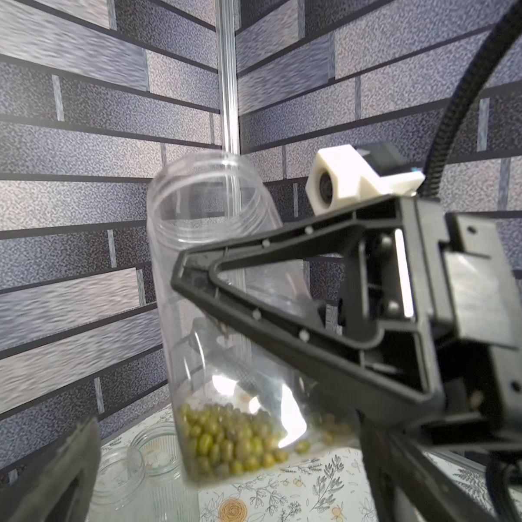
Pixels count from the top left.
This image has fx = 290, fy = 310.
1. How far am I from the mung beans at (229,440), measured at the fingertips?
1.2 centimetres.
